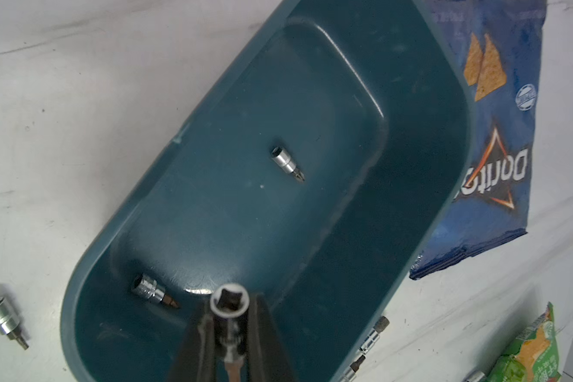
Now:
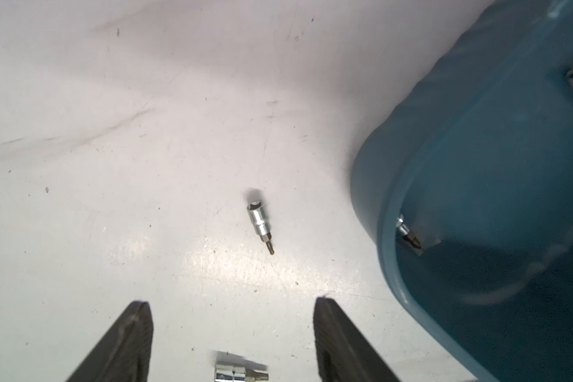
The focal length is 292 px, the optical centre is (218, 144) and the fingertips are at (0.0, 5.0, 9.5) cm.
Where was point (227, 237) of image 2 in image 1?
out of view
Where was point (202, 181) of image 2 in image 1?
out of view
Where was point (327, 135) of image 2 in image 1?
[76, 217]
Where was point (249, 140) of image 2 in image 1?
out of view
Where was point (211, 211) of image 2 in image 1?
out of view
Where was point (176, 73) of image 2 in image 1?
out of view
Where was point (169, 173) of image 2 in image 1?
out of view
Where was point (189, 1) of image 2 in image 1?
out of view
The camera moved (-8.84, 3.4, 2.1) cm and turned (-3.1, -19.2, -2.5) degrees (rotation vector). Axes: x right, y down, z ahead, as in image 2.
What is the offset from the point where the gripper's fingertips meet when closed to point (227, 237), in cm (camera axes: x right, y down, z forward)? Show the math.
Same point in image 1: out of view, so can't triangulate
Depth ~ 18.5 cm
Right of the camera ~ 0.6 cm
Down from the camera ~ 5.5 cm
Offset = (right, down, depth) - fingertips = (0.6, 5.5, 18.5) - (0.0, 5.0, 9.5) = (0.6, 0.5, 9.0) cm
Between the fingers? no
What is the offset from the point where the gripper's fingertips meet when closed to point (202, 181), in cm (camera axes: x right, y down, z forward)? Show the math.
Same point in image 1: out of view, so can't triangulate
Depth ~ 17.7 cm
Right of the camera = (x - centre x) * depth / focal length = (202 - 218) * 17.7 / 292 = -1.0 cm
Down from the camera = (y - centre y) * depth / focal length = (181 - 144) * 17.7 / 292 = 2.2 cm
Offset = (right, down, depth) - fingertips = (-1.0, 2.2, 17.7) - (0.0, 5.0, 9.5) = (-1.0, -2.8, 8.2) cm
Between the fingers? no
